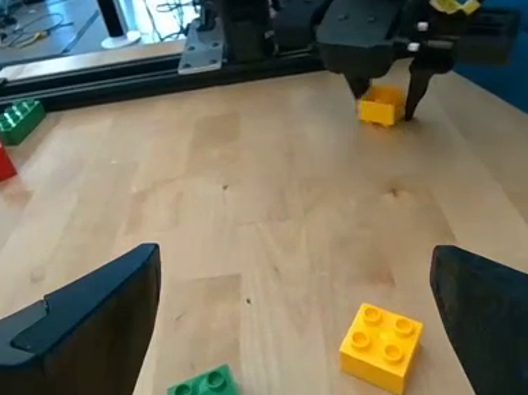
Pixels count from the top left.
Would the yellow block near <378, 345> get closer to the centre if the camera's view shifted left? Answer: No.
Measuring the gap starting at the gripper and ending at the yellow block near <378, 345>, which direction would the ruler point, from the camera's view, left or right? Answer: Right.
